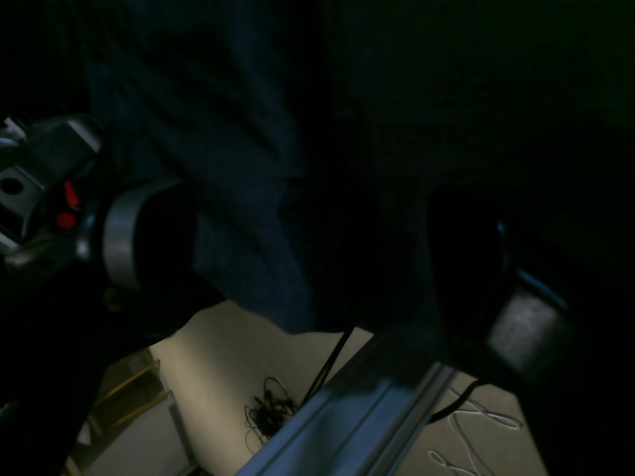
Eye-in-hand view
Input: Need depth of point column 145, row 49 from the camera. Report lengths in m. Answer in a sentence.
Output: The depth is 0.218 m.
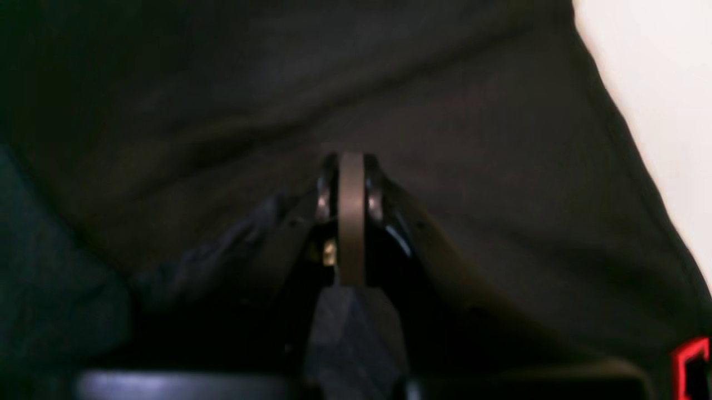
Input: Need depth of point column 45, row 205 from the camera. Report lengths in m. Answer in a sentence.
Output: The depth is 0.183 m.
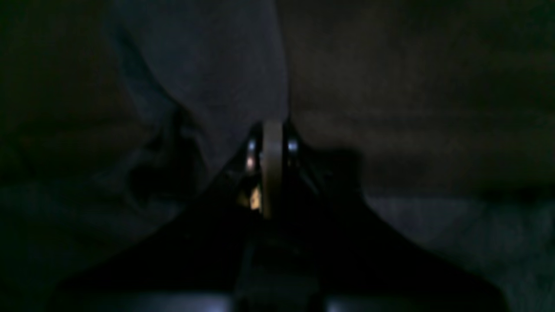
Input: Need depth of point column 317, row 128 from the camera. Report lengths in m. Answer in a sentence.
Output: The depth is 0.114 m.
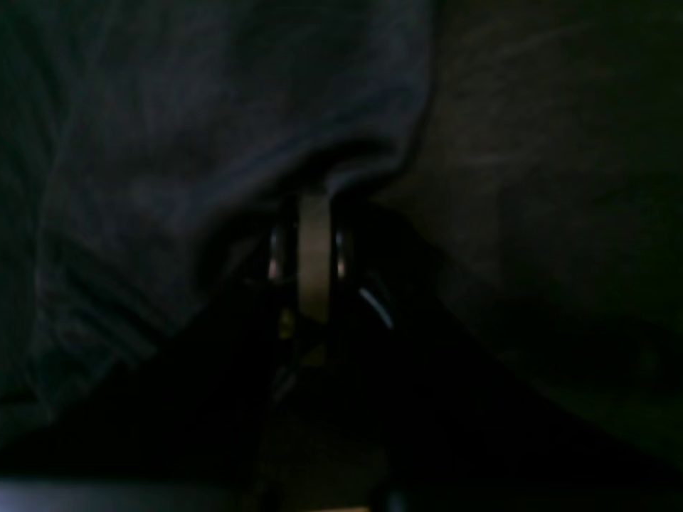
Input: Need depth of point column 523, row 224 from the camera. Report lengths in m. Answer in a sentence.
Output: The depth is 0.100 m.
